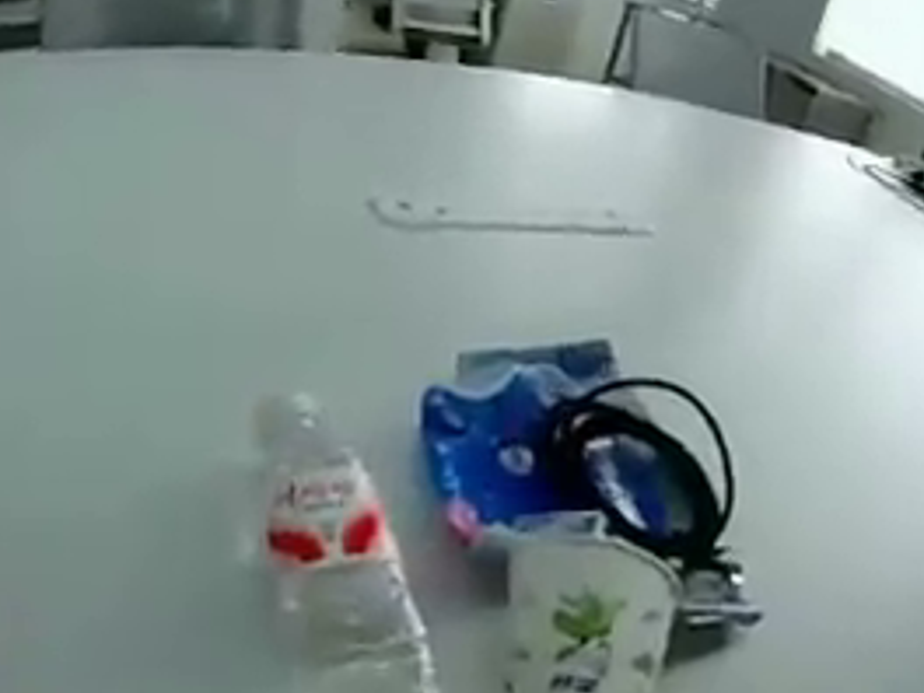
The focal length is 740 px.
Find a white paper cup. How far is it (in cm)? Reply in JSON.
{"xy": [589, 596], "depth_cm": 27.0}
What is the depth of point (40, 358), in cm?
37.6
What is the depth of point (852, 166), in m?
1.413
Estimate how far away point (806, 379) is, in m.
0.573
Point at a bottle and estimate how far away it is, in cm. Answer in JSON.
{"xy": [341, 586], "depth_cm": 26.3}
